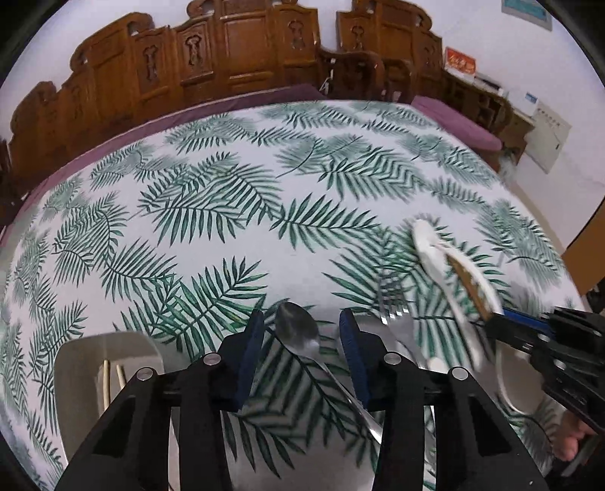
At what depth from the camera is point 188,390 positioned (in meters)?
0.06

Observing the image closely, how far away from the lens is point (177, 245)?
218 millimetres

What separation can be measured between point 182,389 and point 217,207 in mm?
217

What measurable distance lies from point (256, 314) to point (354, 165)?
255mm

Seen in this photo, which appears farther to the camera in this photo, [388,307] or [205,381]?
[388,307]

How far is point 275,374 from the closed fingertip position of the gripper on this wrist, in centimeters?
5.7

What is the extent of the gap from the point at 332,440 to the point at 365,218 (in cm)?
20.8

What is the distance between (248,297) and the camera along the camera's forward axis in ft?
0.61

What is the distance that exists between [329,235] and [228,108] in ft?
2.69

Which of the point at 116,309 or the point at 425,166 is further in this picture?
the point at 425,166

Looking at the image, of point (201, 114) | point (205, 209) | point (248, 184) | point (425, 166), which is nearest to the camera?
point (205, 209)

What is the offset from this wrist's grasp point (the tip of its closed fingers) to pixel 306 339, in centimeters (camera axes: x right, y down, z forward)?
(0.3, 2.3, 2.5)

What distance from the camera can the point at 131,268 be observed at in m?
0.20

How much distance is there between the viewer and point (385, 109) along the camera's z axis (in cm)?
46.1

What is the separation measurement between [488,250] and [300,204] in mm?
235

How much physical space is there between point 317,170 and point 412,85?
0.58m

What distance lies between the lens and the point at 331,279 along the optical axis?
197 mm

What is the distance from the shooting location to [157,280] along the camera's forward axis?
19.4 centimetres

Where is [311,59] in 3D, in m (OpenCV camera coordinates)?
(0.045, -0.953, 0.821)

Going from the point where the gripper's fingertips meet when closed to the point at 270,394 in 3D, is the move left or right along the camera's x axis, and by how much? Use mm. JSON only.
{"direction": "left", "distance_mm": 22}

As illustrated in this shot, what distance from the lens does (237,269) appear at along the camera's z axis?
20.3 centimetres

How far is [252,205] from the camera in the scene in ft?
0.82

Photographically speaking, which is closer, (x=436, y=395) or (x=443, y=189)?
(x=436, y=395)

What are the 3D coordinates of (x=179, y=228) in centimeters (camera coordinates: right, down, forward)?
(-13.7, -3.1, 23.2)

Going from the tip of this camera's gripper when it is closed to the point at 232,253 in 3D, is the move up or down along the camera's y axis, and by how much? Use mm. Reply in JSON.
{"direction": "up", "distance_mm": 37}

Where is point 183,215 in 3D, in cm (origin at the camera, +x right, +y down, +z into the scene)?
(-13.8, -4.8, 24.4)

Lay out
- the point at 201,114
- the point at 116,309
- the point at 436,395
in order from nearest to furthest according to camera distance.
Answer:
the point at 436,395 < the point at 116,309 < the point at 201,114
